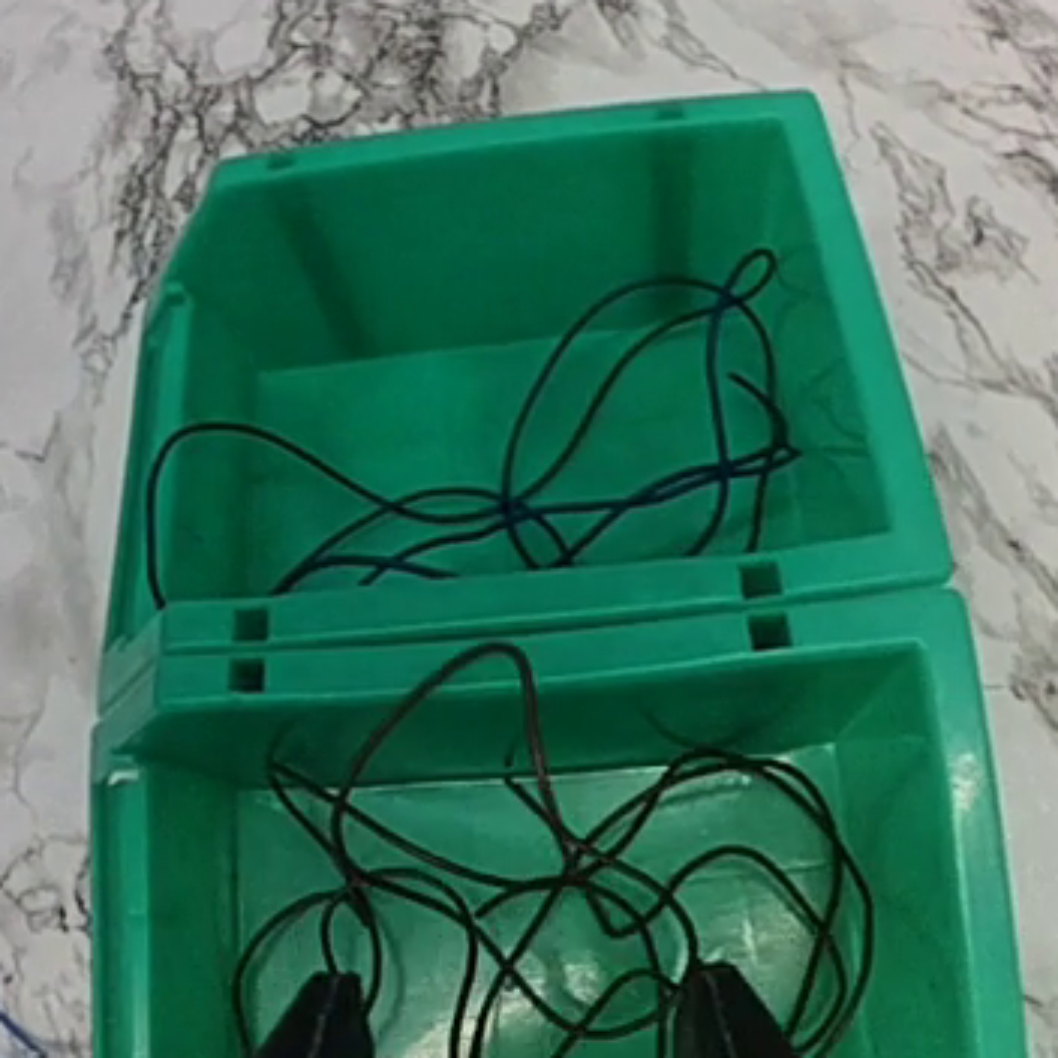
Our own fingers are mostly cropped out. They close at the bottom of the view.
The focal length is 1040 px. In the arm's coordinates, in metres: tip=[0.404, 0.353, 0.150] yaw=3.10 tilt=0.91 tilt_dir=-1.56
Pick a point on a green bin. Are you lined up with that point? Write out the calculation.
Green bin: at (963, 785)
Spot straight below the gripper: (559, 988)
Offset right in the picture ≈ 0.068 m
Offset up in the picture ≈ 0.029 m
Picture right, in the arm's axes = (cos(yaw), sin(yaw)) = (cos(3.10), sin(3.10)) = (-0.999, 0.042)
Picture up, in the arm's axes = (-sin(yaw), cos(yaw)) = (-0.042, -0.999)
Move = offset right * picture right + offset up * picture up = 0.068 * (-0.999, 0.042) + 0.029 * (-0.042, -0.999) = (-0.069, -0.026) m
Goal = tip + move = (0.404, 0.353) + (-0.069, -0.026) = (0.335, 0.327) m
Length of the move = sqrt((-0.069)^2 + (-0.026)^2) = 0.074 m
Lined up (within 0.02 m)? 0.074 >= 0.02, so no
